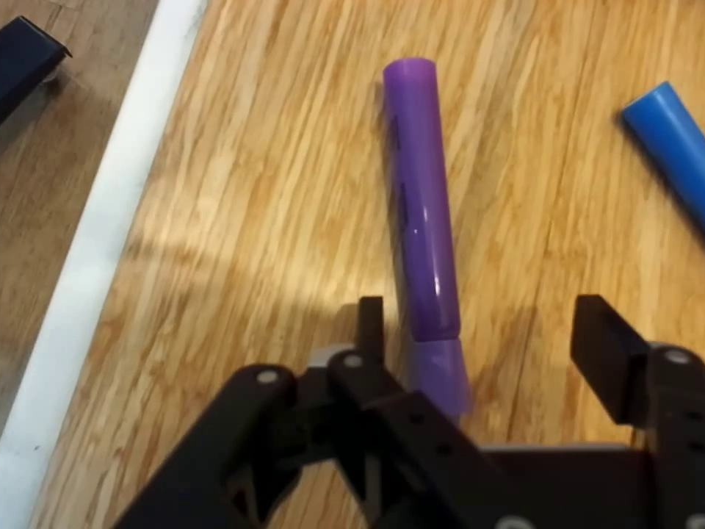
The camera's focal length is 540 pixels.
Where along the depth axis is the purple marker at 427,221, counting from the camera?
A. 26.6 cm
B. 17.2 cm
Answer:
B
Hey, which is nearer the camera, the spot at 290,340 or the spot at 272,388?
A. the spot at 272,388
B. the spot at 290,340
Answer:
A
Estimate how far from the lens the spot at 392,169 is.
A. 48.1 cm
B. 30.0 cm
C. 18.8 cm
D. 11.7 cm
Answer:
C
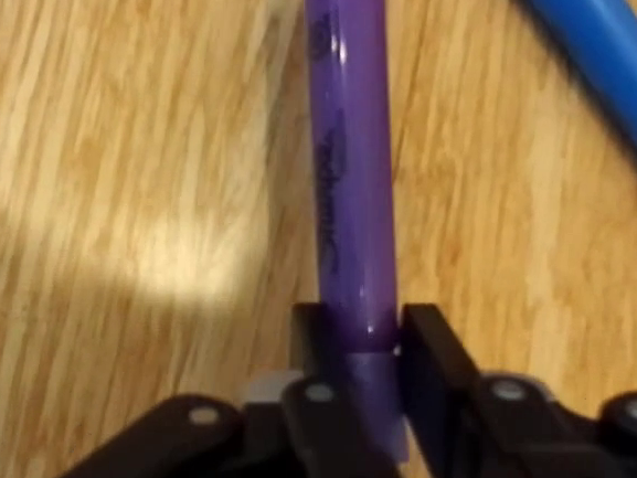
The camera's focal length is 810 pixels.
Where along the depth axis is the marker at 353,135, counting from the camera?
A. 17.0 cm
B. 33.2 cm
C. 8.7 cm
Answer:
A
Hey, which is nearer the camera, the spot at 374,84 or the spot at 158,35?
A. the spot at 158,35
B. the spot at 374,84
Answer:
B
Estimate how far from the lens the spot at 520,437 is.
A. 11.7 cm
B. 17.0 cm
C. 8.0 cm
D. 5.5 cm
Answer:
A
